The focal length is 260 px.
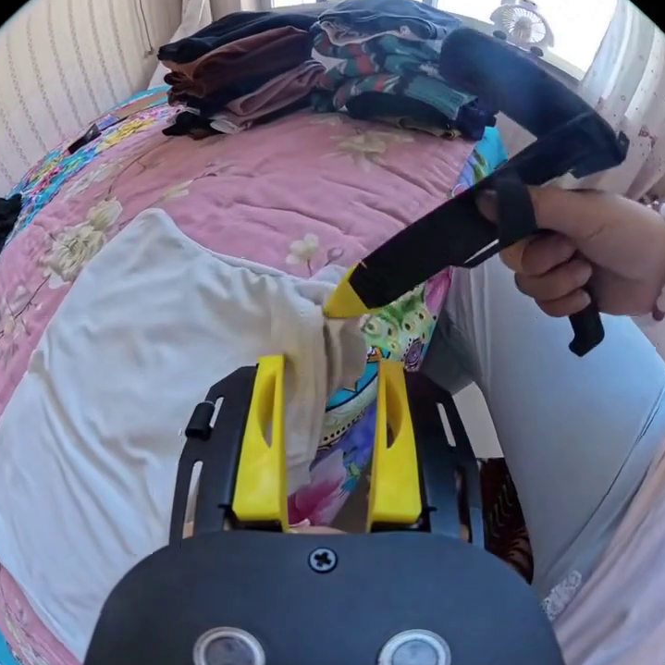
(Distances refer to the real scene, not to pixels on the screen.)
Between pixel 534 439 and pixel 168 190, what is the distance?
54.4 cm

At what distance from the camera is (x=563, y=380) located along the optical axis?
169 millimetres

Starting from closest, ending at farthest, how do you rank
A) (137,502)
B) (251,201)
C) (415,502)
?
(415,502)
(137,502)
(251,201)

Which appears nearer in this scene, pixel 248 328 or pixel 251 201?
pixel 248 328

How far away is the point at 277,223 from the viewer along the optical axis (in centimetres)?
26.7

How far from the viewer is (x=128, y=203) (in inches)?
12.16

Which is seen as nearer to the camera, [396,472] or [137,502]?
[396,472]

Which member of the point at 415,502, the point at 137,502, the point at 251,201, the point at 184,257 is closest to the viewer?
the point at 415,502

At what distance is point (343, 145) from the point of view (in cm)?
36.8

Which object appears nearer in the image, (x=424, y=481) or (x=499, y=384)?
(x=424, y=481)

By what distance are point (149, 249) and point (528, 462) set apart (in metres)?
0.425

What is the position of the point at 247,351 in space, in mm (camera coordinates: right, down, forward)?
(-62, 14, 184)

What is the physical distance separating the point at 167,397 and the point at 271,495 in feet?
0.480

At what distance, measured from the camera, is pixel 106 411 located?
0.153 metres

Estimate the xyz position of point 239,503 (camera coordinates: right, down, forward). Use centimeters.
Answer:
(-2.5, 4.5, 5.8)

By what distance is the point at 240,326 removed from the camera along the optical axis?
0.190 m

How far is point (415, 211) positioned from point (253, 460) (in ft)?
1.079

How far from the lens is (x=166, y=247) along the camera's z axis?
0.219 metres

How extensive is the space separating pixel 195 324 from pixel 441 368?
1.287 ft

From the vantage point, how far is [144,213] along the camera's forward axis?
0.241m

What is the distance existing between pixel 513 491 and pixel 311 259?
0.355 m

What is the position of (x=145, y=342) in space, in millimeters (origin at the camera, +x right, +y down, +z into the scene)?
(-150, 5, 178)

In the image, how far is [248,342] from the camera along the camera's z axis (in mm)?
186
